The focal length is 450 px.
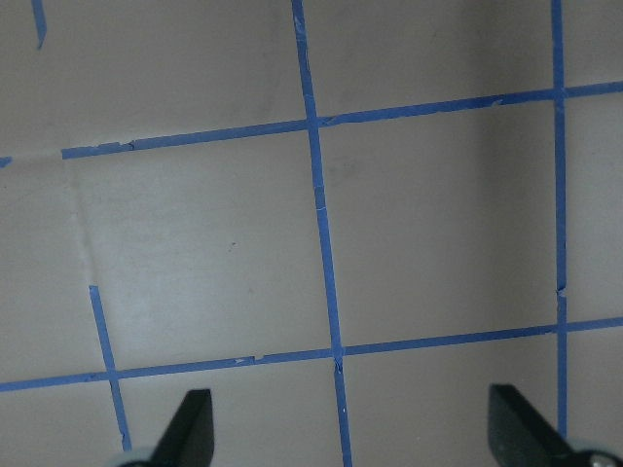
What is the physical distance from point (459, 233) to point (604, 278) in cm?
16.0

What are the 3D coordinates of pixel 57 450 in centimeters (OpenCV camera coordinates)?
(-29.2, 24.9, 51.4)

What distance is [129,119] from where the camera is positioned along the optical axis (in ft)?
1.45

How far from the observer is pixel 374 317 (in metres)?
0.48

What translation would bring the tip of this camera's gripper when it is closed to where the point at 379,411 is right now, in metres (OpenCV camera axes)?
(0.061, 0.139, 0.340)

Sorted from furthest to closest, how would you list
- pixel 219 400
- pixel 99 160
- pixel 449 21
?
pixel 219 400, pixel 99 160, pixel 449 21

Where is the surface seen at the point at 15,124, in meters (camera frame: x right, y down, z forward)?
(-0.294, -0.108, 0.444)

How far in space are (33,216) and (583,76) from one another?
1.839 feet

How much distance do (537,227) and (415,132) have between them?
15.9 cm

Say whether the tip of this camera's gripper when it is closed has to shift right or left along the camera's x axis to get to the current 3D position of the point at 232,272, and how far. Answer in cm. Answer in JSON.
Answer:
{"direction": "left", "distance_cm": 9.6}

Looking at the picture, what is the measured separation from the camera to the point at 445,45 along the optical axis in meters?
0.43

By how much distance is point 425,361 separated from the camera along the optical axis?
488 mm

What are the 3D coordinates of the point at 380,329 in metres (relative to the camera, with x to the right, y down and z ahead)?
(0.071, 0.102, 0.482)

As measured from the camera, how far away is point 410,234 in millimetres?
462

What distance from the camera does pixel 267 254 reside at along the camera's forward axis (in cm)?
46.7

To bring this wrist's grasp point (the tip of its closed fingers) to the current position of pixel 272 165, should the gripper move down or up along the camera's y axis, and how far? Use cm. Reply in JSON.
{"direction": "up", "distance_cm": 12.5}

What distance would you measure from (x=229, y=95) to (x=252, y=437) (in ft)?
1.21

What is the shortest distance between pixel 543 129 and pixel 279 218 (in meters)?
0.27

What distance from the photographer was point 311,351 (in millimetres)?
488

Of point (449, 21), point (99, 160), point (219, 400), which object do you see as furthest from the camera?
point (219, 400)

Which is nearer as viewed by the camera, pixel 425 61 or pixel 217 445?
pixel 425 61

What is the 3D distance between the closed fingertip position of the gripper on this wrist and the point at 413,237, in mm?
320

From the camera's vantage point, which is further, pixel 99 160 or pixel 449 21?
pixel 99 160

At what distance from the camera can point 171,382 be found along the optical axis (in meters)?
0.50

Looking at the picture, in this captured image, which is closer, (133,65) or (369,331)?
(133,65)

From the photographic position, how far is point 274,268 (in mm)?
470

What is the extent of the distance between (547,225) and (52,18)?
523 mm
